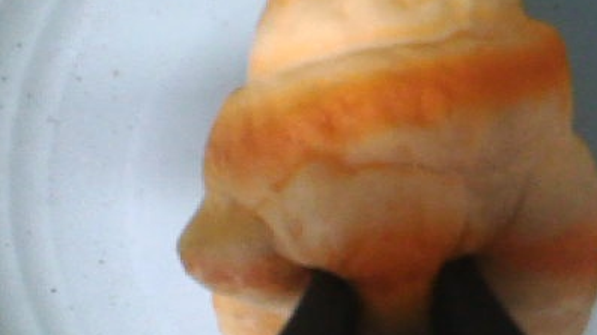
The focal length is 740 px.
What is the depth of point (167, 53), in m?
0.148
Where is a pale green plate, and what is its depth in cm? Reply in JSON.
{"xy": [36, 143], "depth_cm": 15.2}
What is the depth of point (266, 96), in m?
0.118
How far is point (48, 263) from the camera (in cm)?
15.7
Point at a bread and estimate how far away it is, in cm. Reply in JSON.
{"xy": [397, 111], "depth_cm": 11.0}
